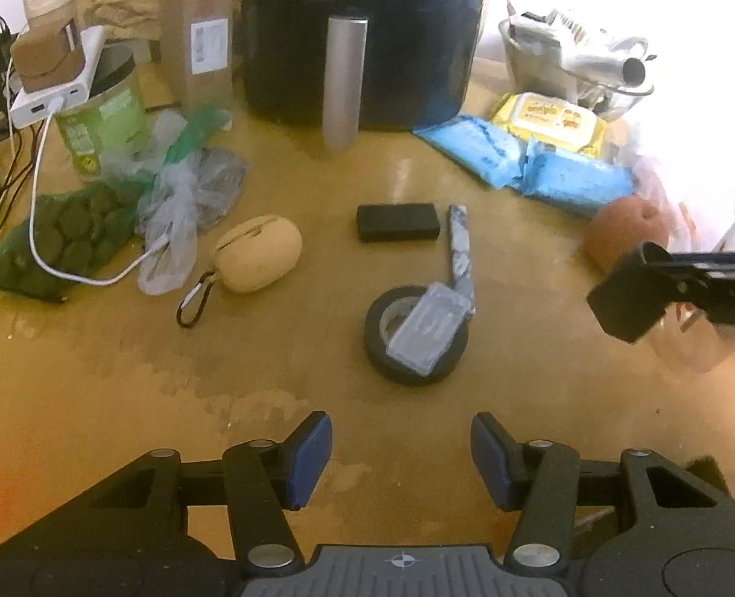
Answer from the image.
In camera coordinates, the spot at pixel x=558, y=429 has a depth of 29 cm.
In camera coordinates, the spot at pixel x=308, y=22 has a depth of 36 cm.
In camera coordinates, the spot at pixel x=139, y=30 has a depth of 53 cm.
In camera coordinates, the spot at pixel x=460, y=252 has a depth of 37 cm.
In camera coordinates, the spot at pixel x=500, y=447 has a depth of 11 cm.
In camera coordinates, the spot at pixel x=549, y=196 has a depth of 41 cm.
